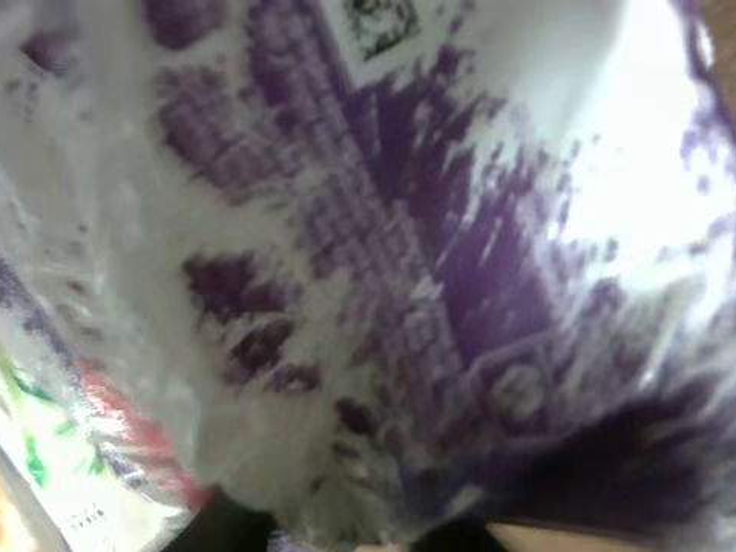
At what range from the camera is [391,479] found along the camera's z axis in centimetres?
7.6

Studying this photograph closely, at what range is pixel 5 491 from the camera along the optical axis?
0.452 ft

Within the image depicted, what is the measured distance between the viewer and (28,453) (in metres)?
0.130

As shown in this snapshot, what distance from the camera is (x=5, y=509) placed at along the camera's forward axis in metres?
0.138

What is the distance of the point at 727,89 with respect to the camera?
82mm

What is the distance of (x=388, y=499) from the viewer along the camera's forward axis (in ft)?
0.250

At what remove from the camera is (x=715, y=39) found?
0.080 meters

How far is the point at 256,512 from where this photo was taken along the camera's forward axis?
0.067m
